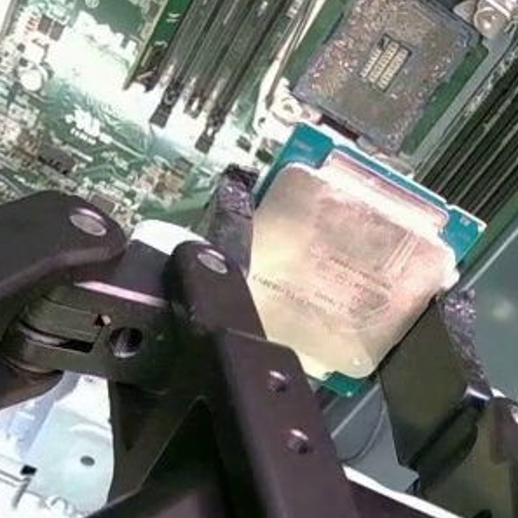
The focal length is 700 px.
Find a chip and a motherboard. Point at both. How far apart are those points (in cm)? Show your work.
Chip: pixel (395, 47), depth ≈ 27.4 cm
Motherboard: pixel (109, 56), depth ≈ 28.1 cm
Gap across the image ≈ 11.5 cm
Depth gap = 28.1 − 27.4 = 0.7 cm
Straight-line distance = √(gap across the image² + depth gap²) = √(11.5² + 0.7²) = 11.5 cm
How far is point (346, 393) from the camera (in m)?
0.16
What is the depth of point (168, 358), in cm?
10.7
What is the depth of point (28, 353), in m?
0.10
